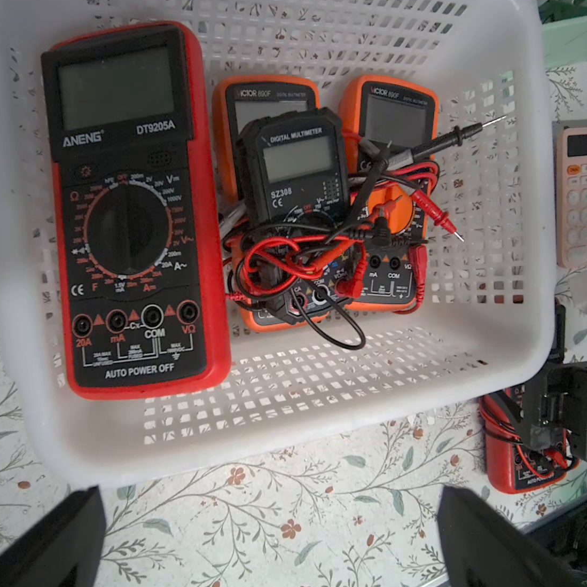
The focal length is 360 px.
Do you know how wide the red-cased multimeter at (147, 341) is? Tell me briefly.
Around 8.4 cm, I'd say.
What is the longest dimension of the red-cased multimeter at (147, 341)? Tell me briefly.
About 18.2 cm.
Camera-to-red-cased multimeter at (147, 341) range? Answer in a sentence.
It's 18.2 cm away.
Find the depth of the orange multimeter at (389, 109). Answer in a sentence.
It's roughly 28.8 cm from the lens.
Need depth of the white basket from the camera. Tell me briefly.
About 27.3 cm from the camera.
